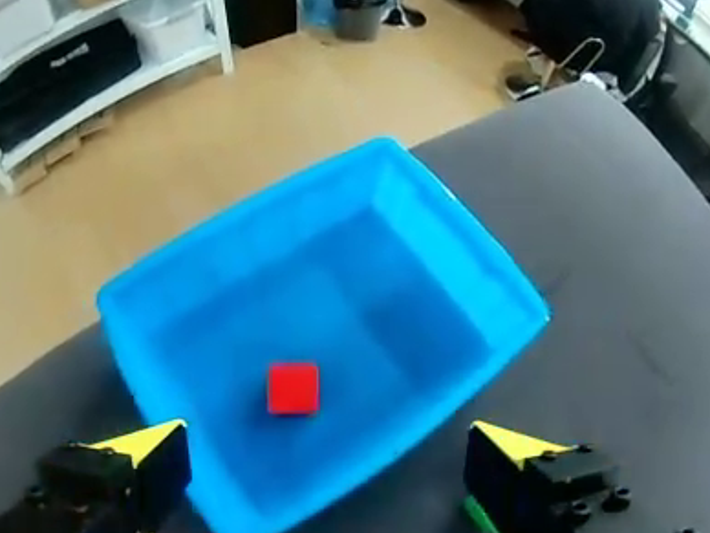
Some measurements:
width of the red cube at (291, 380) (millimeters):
29
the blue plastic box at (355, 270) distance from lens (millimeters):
289
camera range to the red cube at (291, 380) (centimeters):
22.3
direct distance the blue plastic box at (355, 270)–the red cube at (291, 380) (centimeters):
10.4
